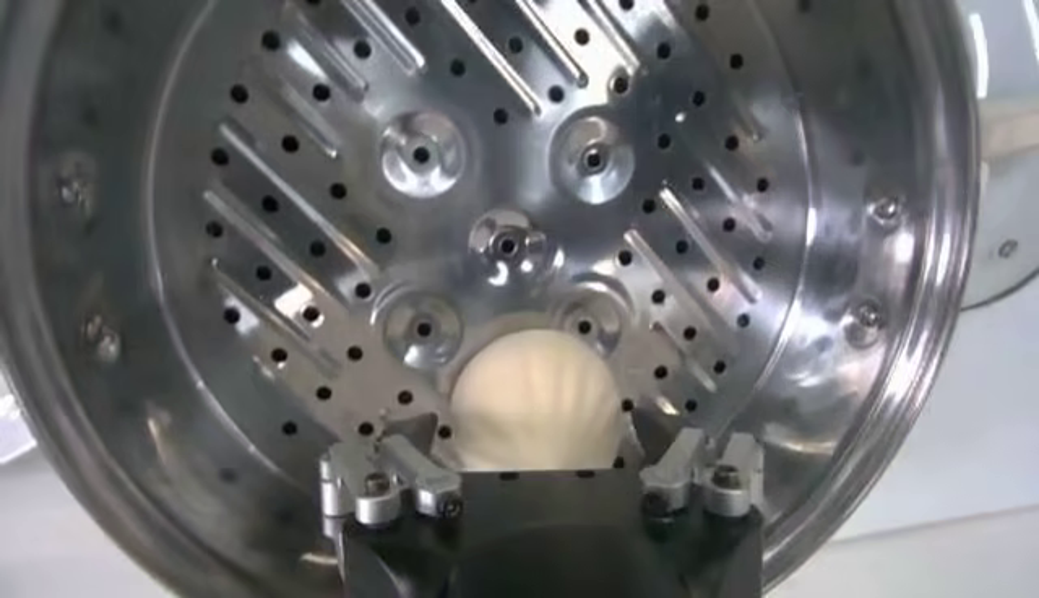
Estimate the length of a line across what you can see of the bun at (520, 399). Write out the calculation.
True span ≈ 7.8 cm
Opposite edges: (451, 401), (622, 398)
Apparent span = √((622 − 451)² + (401 − 398)²) = 171 px
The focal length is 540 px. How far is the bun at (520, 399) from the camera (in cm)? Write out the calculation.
Depth = focal length × true span ÷ apparent span = 540 × 7.8 ÷ 171 = 24.6 cm
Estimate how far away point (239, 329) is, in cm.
22.2
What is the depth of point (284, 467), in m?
0.239
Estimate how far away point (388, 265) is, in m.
0.225
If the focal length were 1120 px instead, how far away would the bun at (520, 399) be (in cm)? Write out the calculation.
Depth = focal length × true span ÷ apparent span = 1120 × 7.8 ÷ 171 = 51.1 cm
